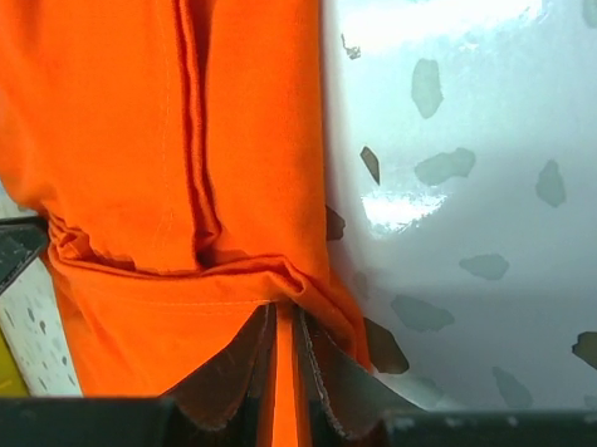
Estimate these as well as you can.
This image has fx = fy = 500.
[request] Which object, the spot at (231, 131) or the spot at (528, 111), has more distance to the camera?
[reply] the spot at (231, 131)
[request] Which object, the spot at (145, 10) or the spot at (278, 9), has more distance to the camera?
[reply] the spot at (145, 10)
[request] How far from the camera would you say the spot at (221, 44) is (mm)? Roughly is fine. Write numbers in words.
[reply] one hundred twenty-seven millimetres
[request] The spot at (346, 14): less than 70 millimetres from camera?
[reply] no
[request] Camera distance of the spot at (419, 305) (mm)? Roughly is fine. Write numbers in words.
[reply] one hundred twenty-four millimetres
